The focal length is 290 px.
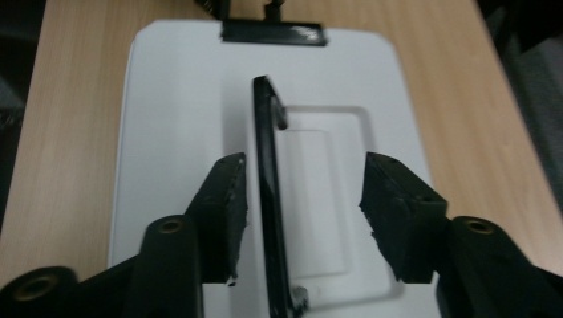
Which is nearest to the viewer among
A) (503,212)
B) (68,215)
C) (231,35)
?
(231,35)

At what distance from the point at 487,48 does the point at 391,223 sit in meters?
0.492

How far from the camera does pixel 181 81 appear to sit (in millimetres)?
171

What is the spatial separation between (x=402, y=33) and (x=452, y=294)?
0.430 m

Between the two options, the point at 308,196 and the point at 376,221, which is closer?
the point at 376,221

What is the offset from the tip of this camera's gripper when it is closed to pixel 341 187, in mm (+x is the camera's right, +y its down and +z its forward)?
(26, 10, 54)

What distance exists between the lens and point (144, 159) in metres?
0.151

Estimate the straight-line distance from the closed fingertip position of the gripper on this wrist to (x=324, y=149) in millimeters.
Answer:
65

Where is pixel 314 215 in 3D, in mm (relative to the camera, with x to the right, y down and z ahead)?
(18, 31, 158)

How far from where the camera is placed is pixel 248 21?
19.2 cm

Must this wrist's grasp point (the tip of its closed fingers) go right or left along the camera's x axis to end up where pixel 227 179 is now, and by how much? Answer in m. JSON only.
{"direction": "left", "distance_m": 0.024}

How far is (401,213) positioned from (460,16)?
0.508 metres

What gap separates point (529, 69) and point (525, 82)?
3.68 inches

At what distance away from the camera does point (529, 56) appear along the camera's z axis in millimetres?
1415

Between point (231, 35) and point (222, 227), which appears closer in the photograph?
point (222, 227)

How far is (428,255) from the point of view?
0.073 meters

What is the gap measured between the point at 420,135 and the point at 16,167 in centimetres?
43.0

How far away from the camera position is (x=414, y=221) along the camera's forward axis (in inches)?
2.75

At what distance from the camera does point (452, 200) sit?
0.337 metres

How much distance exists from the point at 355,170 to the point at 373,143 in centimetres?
2.1

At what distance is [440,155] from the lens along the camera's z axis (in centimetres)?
35.5

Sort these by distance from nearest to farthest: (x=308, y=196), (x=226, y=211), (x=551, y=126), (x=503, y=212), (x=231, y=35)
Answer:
1. (x=226, y=211)
2. (x=308, y=196)
3. (x=231, y=35)
4. (x=503, y=212)
5. (x=551, y=126)

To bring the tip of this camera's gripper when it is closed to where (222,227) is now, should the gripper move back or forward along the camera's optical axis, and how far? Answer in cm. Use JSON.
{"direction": "back", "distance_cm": 4.1}

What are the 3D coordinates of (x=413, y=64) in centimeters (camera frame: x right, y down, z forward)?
(18.3, -13.1, 39.7)

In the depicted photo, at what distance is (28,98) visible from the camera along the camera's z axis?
0.939 feet

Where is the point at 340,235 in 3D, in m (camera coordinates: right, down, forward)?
(0.032, 0.042, 0.156)

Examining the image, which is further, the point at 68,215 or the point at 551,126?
the point at 551,126
